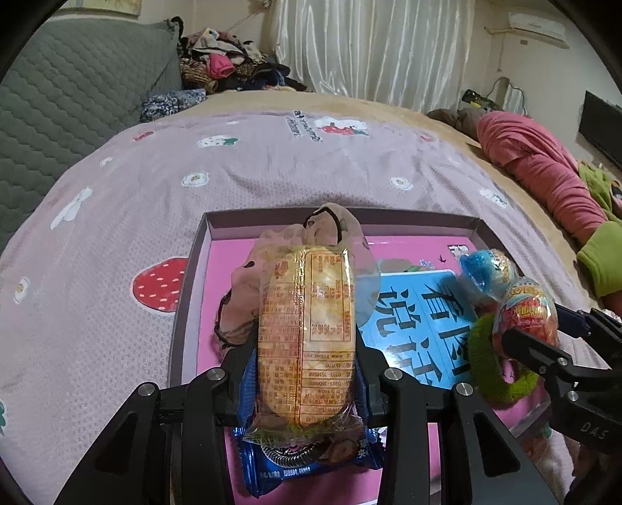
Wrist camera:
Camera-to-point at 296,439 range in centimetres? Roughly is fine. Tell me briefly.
Approximately 8 cm.
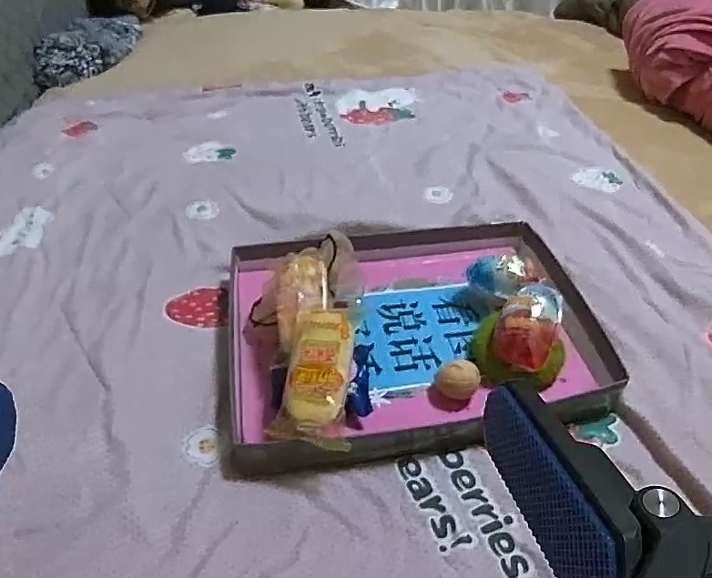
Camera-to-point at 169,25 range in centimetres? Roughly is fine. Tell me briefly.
Approximately 146 cm.
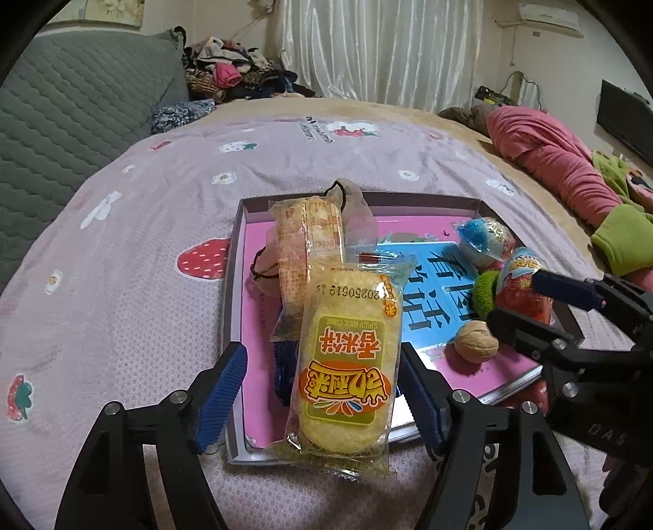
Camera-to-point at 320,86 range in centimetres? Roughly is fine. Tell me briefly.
Approximately 171 cm.
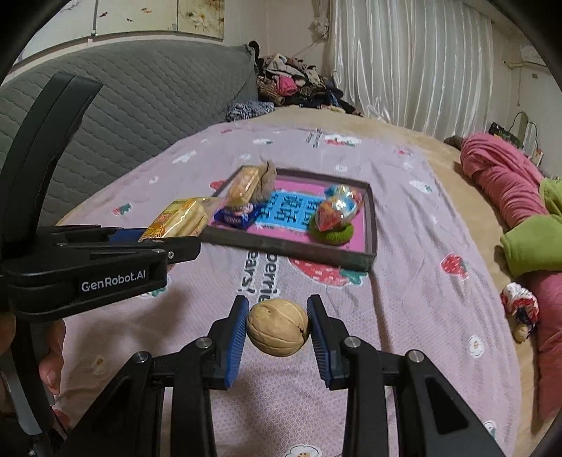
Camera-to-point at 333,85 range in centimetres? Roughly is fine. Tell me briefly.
Approximately 185 cm.
